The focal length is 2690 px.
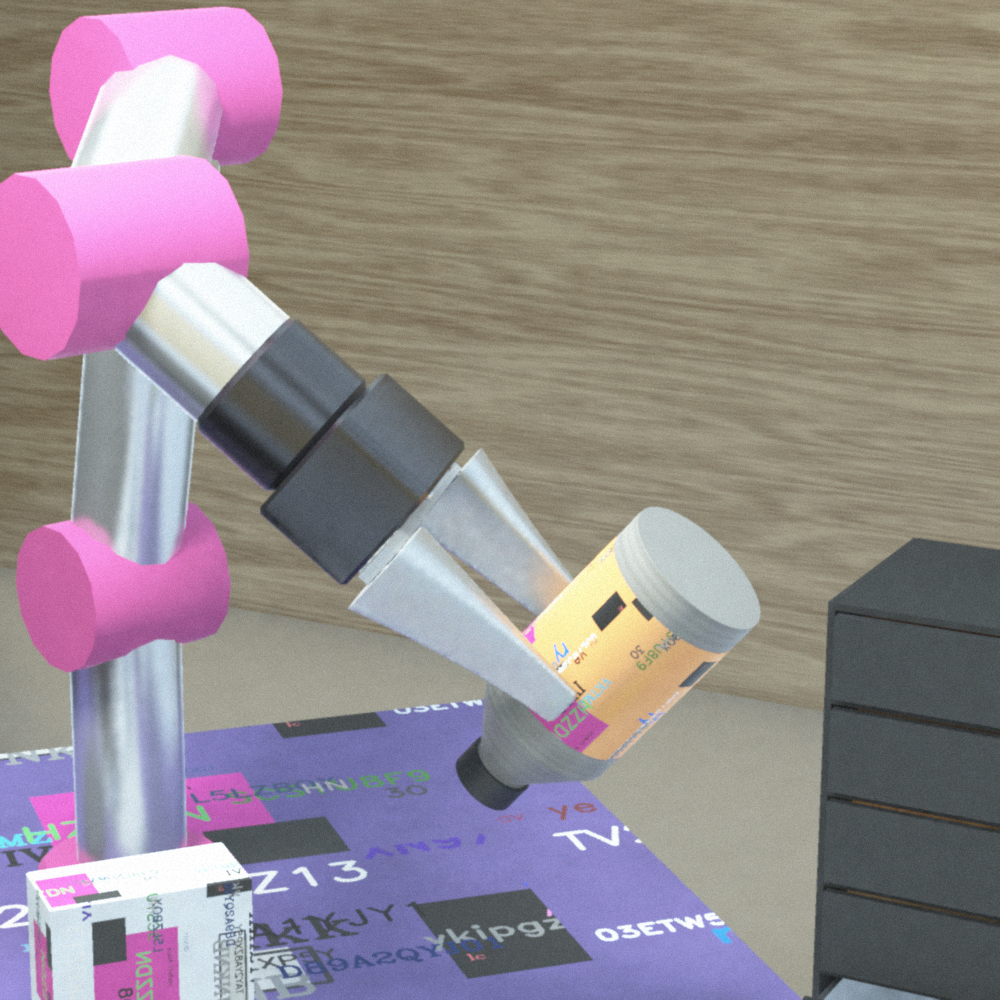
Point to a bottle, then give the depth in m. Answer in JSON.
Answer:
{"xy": [615, 656], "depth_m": 1.075}

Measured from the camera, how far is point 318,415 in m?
1.079

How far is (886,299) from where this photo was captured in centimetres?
404.2

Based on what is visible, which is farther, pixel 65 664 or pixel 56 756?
pixel 56 756

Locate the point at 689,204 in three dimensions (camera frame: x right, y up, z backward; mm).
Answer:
(292, 456, -4155)

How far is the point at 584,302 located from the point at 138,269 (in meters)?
3.232

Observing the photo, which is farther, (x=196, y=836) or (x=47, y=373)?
(x=47, y=373)

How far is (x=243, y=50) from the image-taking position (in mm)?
1261

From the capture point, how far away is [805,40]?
400.5 centimetres

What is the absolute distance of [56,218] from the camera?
1.056m

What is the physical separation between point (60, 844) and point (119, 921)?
415 mm

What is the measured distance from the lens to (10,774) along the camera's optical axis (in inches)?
64.09

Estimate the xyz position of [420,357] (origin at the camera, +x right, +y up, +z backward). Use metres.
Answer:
(-0.131, 0.235, -4.445)

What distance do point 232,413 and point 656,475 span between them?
127.27 inches

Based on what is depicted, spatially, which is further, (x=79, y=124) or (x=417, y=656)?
(x=417, y=656)

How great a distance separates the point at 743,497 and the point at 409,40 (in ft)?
2.973

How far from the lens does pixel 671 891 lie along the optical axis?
1467 millimetres

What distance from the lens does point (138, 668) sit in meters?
1.363
